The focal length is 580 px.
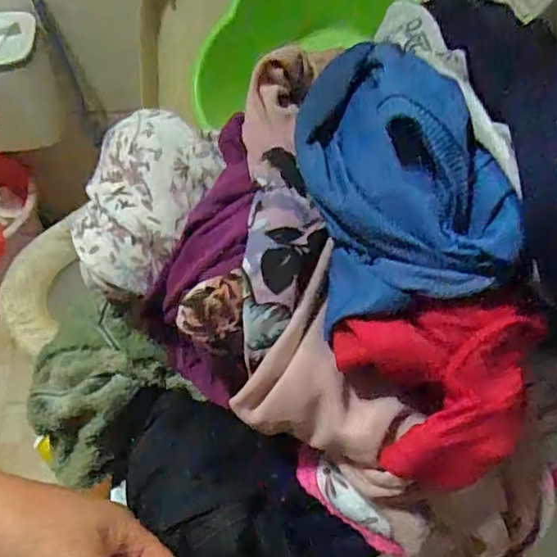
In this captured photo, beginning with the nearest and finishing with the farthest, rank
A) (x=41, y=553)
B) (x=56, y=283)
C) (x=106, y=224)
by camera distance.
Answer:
(x=41, y=553)
(x=106, y=224)
(x=56, y=283)

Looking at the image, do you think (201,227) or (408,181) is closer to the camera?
(408,181)

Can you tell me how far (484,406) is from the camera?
0.27 metres

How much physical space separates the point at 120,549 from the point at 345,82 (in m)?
0.28

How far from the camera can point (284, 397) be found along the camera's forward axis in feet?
0.98

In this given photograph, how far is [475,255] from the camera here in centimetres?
26.5

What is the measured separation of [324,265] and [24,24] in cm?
112.8

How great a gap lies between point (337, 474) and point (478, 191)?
173mm

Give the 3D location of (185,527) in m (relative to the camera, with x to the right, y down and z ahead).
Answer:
(-0.052, 0.139, 0.313)

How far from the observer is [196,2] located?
99.0cm

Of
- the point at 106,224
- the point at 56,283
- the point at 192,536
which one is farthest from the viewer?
the point at 56,283

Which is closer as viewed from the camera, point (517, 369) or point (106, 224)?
point (517, 369)

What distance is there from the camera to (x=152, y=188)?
1.132 ft

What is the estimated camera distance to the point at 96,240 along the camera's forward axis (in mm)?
358

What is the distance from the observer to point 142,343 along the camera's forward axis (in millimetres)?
408

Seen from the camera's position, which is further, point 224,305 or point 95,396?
point 95,396

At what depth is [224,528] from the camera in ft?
1.04

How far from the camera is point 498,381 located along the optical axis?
0.28 m

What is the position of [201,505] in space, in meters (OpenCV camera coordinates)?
(-0.043, 0.129, 0.321)

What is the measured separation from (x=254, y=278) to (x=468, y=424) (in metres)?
0.12

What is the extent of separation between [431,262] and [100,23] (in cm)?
110.2

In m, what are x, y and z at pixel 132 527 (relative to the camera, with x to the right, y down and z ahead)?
(-0.079, 0.134, 0.302)

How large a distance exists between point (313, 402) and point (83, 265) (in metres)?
0.17
